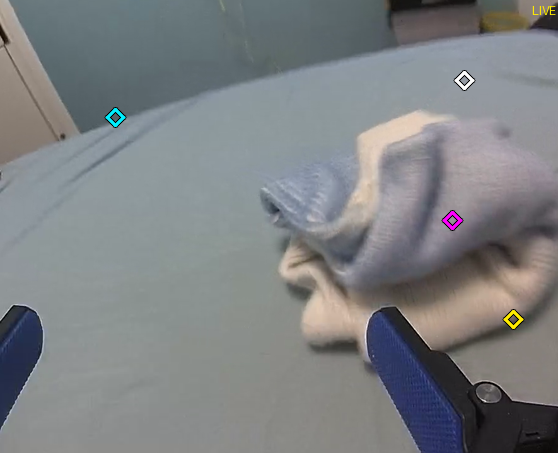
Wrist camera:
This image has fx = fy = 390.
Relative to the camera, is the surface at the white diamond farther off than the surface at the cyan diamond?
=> nope
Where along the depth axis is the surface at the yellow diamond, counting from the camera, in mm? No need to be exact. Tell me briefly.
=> I'd estimate 304 mm.
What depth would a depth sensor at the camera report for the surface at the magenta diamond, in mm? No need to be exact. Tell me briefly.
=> Depth: 274 mm.
